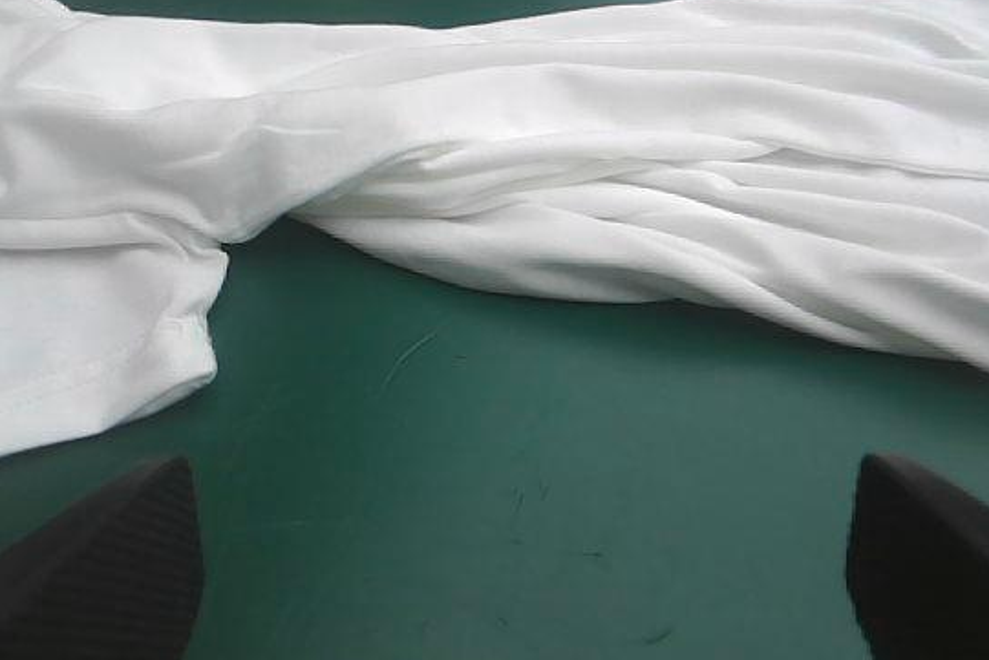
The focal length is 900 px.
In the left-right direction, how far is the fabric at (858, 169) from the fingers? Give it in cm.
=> It comes to 12.2 centimeters right.
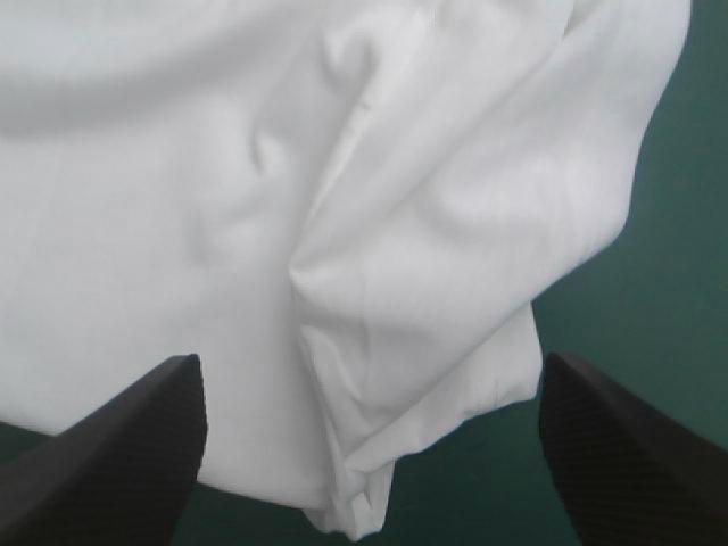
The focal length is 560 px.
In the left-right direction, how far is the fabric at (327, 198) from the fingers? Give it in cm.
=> It comes to 1.2 centimeters left.
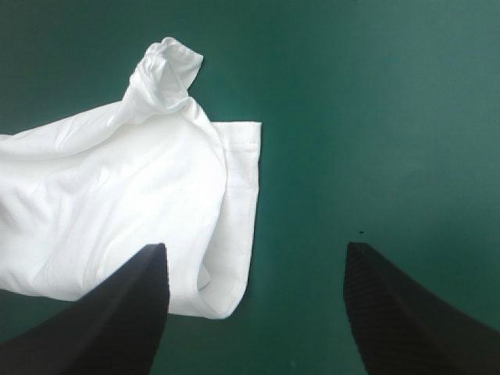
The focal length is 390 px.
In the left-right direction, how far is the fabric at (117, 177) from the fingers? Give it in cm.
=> It comes to 11.1 centimeters left.
